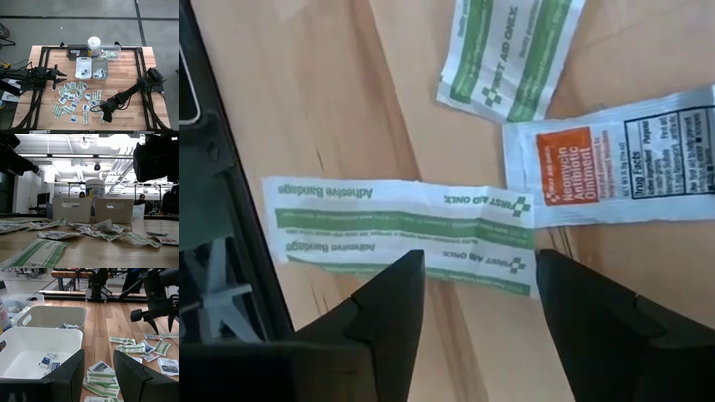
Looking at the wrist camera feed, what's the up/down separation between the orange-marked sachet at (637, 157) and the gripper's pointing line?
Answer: Moving 34 millimeters up aligns it.
